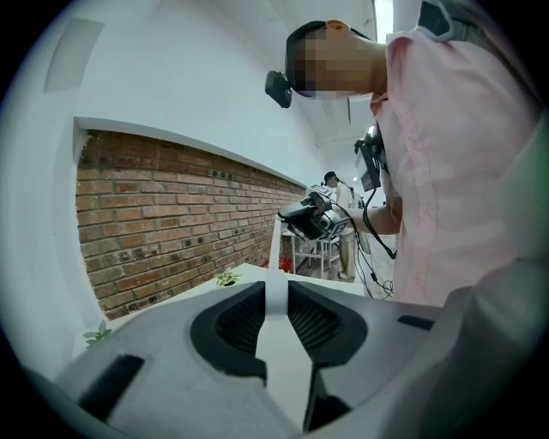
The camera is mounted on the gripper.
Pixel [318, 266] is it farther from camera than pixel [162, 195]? yes
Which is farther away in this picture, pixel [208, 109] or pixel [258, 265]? pixel [258, 265]
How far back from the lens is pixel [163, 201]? 50 cm
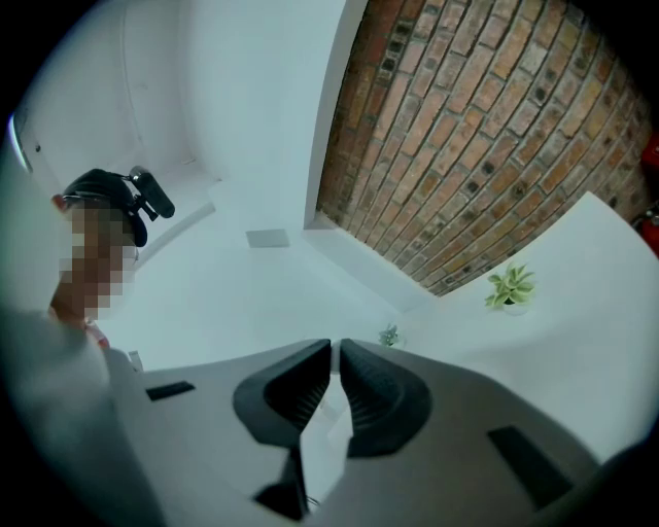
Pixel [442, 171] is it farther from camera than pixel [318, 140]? no
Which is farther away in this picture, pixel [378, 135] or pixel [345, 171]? pixel [345, 171]
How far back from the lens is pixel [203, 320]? 59 cm
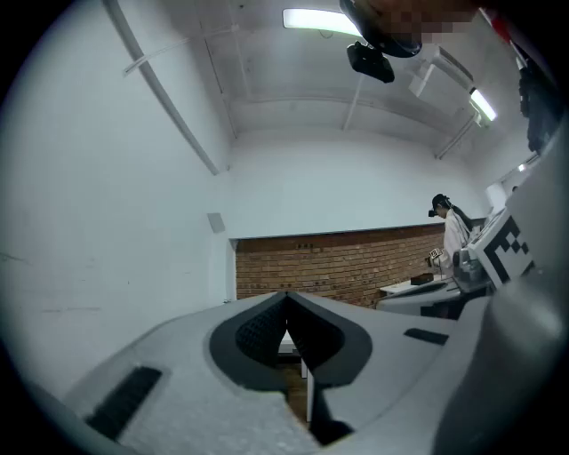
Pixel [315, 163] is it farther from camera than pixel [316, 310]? yes
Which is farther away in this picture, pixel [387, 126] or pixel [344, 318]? pixel [387, 126]
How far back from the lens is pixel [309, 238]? 146 cm
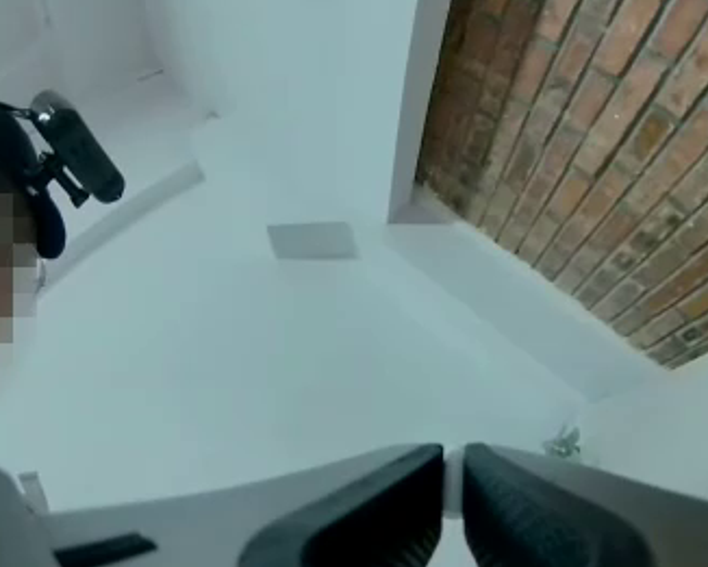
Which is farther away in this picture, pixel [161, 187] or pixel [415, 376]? pixel [161, 187]
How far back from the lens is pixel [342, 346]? 82 cm
